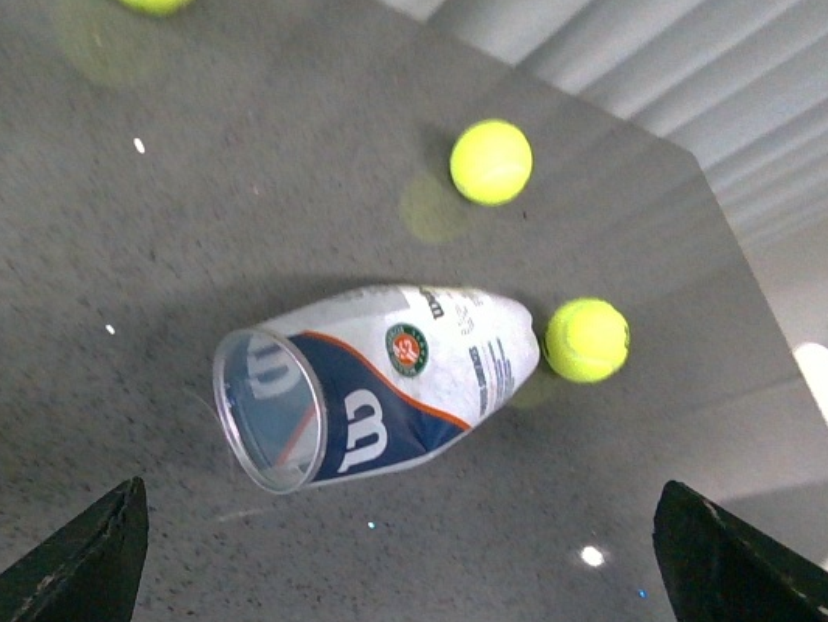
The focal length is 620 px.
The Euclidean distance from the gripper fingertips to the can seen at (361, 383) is eighteen centimetres.
